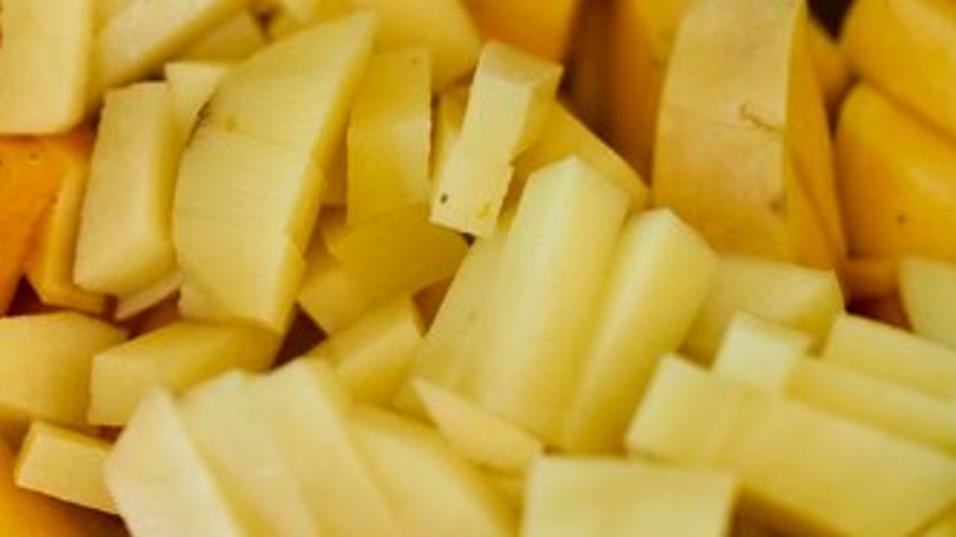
(1) From this vantage point, how far off is the pale yellow potato cube at (796,460) in cm? Roughly is fine. Just the number.
Solution: 29
